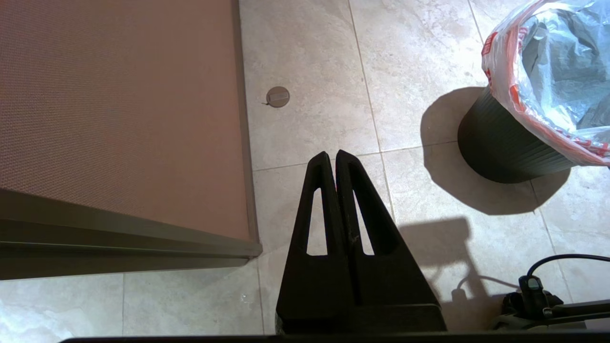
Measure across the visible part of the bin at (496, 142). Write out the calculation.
True span ≈ 17.8 cm
Opposite edges: (465, 115), (535, 177)
Span in pixels = √((535 - 465)² + (177 - 115)²) = 94 px
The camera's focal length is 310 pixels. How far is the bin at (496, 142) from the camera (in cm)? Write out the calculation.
Depth = focal length × true span / span in pixels = 310 × 17.8 / 94 = 58.7 cm
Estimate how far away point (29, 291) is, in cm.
67.1
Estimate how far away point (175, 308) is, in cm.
64.6
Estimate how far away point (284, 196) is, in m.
0.701
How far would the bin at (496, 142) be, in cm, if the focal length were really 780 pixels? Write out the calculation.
Depth = focal length × true span / span in pixels = 780 × 17.8 / 94 = 147.7 cm
